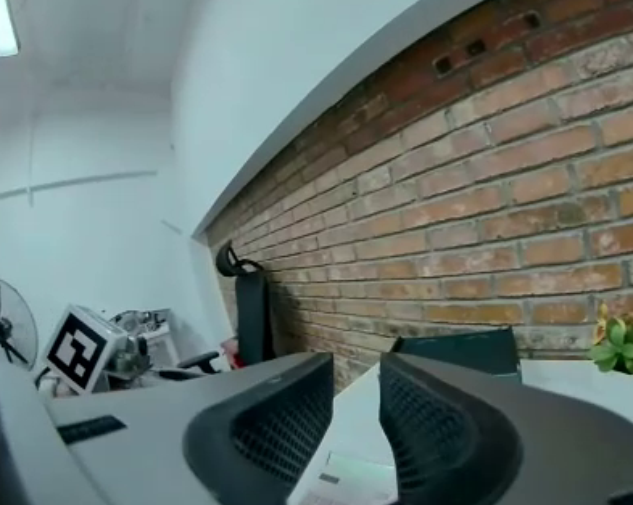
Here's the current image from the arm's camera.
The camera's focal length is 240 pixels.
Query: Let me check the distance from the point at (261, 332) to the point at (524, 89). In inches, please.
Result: 49.2in.
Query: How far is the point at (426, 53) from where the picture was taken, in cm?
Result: 39.8cm.
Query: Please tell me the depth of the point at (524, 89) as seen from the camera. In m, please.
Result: 0.275m.
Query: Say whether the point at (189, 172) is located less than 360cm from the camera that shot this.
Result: Yes.
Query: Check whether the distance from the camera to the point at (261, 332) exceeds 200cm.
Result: No.
